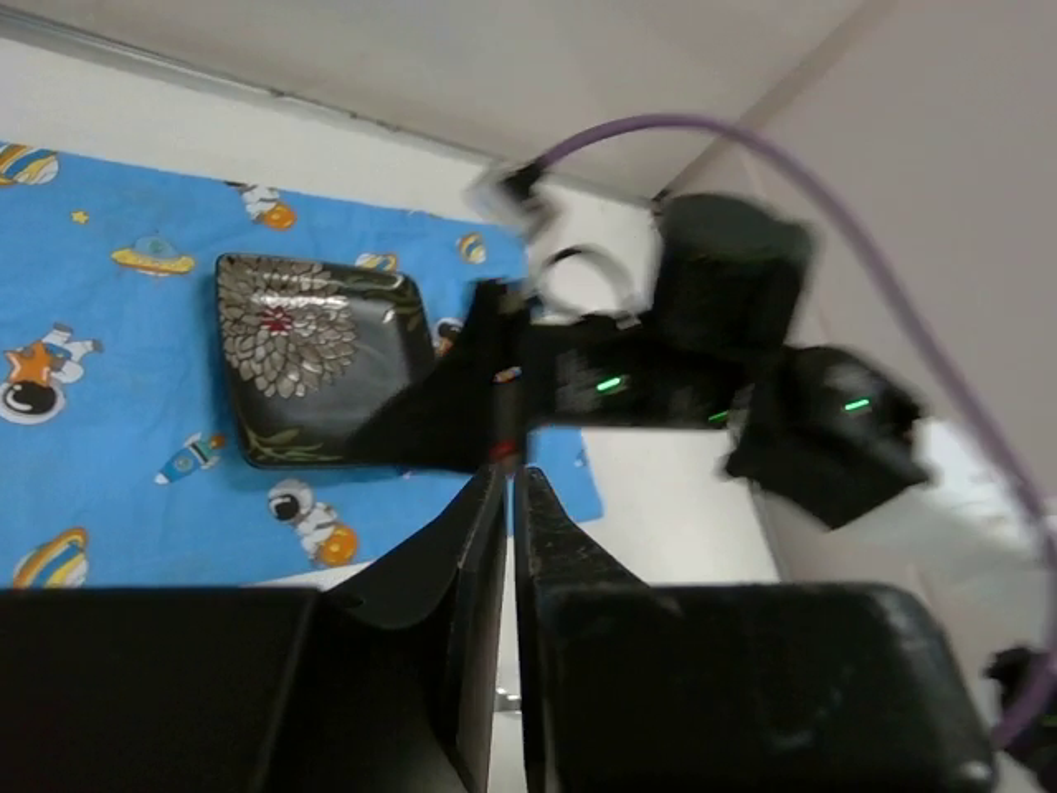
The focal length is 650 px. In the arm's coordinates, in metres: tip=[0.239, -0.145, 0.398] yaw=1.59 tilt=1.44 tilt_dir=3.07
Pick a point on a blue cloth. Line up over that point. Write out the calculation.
Blue cloth: pixel (126, 488)
Where the gripper would land: (186, 668)
Offset right in the image ≈ -0.066 m
Offset up in the image ≈ 0.111 m
Image right, in the arm's axes = (cos(yaw), sin(yaw)) = (cos(1.59), sin(1.59)) = (-0.019, 1.000)
Image up, in the arm's axes = (-sin(yaw), cos(yaw)) = (-1.000, -0.019)
Move = offset right · image right + offset up · image up = -0.066 · (-0.019, 1.000) + 0.111 · (-1.000, -0.019) = (-0.110, -0.068) m
Goal = tip + move = (0.239, -0.145) + (-0.110, -0.068) = (0.129, -0.213) m
Length of the move = √((-0.110)² + (-0.068)²) = 0.129 m
Lined up already (within 0.02 m)? 0.129 ≥ 0.02, so no
